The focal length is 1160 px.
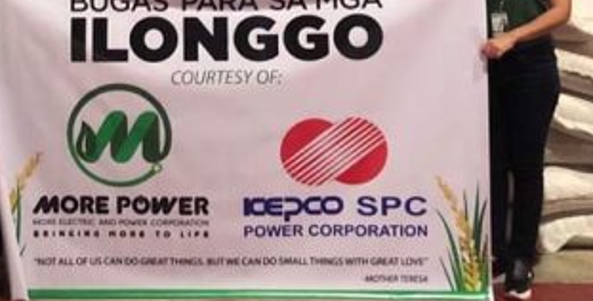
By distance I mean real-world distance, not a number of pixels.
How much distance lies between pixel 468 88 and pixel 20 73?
1.56 meters

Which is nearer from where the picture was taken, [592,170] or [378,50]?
[378,50]

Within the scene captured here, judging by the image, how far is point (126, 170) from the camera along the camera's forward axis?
4099mm

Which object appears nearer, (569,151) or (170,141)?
(170,141)

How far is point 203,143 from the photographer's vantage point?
4.09 m

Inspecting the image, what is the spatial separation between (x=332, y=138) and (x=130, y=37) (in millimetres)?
792

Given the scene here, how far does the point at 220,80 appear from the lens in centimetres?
405

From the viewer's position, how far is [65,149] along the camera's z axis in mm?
4078

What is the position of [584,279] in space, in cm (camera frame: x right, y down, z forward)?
(110, 49, 456)

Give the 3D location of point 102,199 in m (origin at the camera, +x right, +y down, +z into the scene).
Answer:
(-0.69, 0.17, 4.11)

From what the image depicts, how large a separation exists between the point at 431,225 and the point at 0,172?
5.02ft

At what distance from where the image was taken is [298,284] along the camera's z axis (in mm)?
4181

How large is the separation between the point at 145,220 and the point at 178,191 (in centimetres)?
15

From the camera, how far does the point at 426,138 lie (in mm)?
4078

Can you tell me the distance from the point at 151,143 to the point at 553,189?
1.70 m

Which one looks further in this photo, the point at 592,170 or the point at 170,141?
the point at 592,170

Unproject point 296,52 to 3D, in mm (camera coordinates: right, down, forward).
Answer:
(0, -343, 4047)

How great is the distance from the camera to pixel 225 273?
164 inches

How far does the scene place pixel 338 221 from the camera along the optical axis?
4.13m

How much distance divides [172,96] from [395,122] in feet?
2.58

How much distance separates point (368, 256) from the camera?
4164 mm
